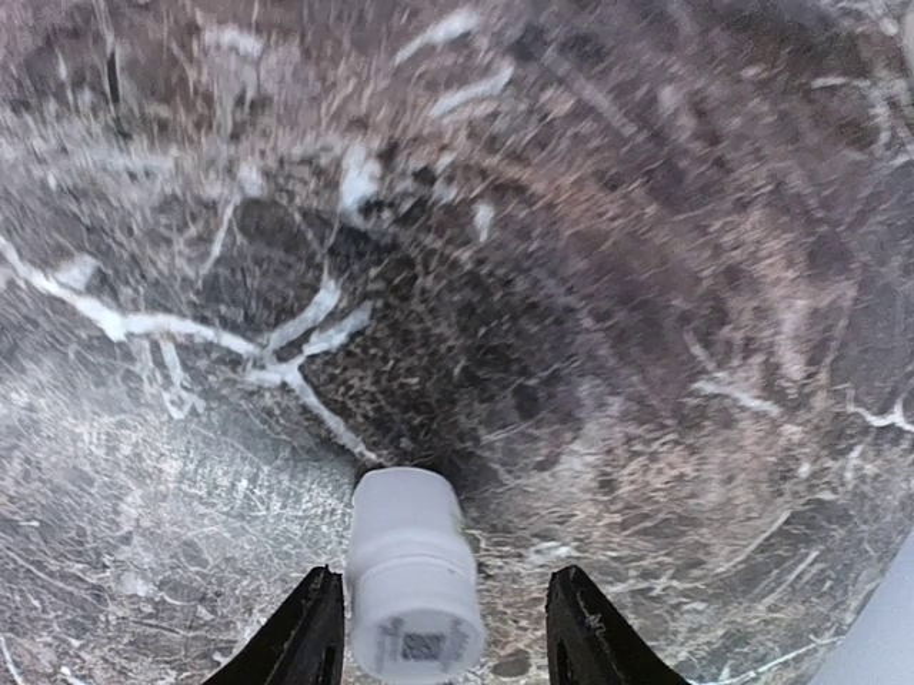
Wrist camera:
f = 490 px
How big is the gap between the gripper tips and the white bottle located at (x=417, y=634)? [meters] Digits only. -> 0.017
